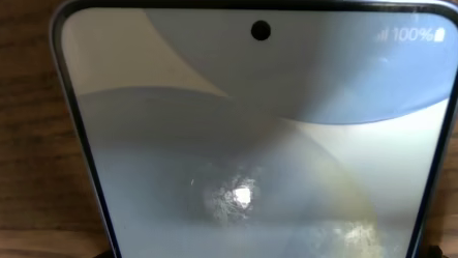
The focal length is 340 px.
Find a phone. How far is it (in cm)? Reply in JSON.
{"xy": [263, 107], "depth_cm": 7.0}
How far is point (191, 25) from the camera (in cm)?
6.4
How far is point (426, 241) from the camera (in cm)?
9.4
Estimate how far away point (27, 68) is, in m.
0.070
